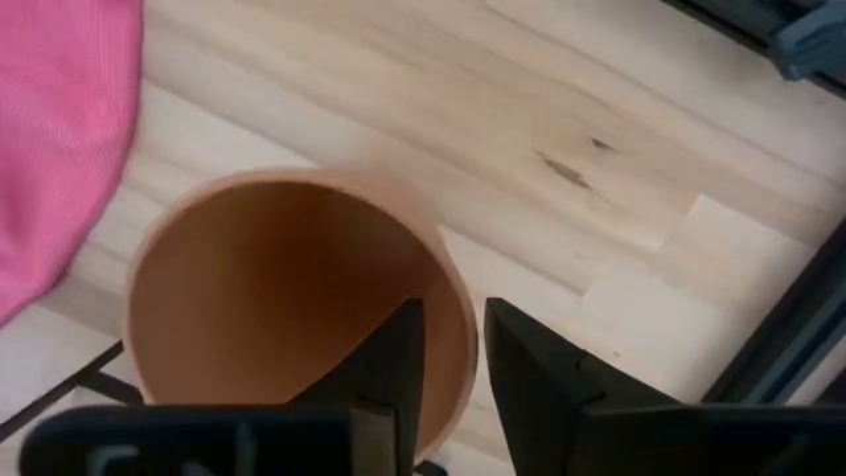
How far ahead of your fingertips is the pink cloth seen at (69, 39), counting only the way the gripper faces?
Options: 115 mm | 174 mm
115 mm
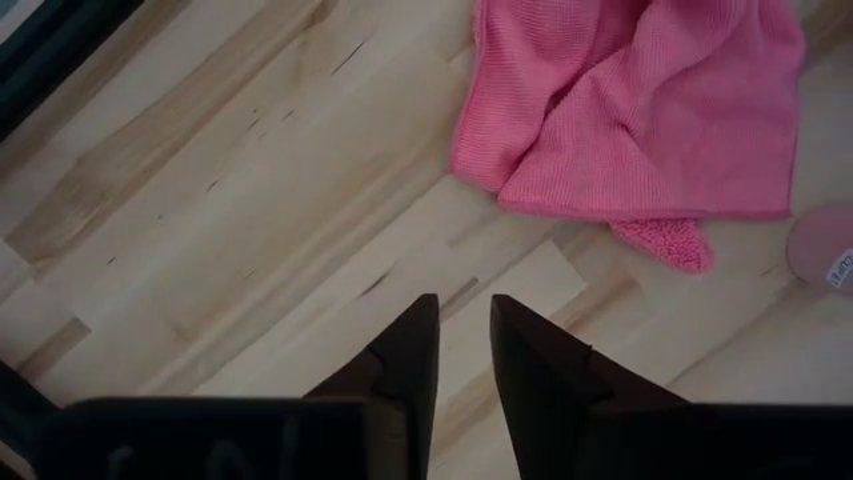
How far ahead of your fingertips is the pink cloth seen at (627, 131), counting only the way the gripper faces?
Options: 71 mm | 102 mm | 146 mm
146 mm
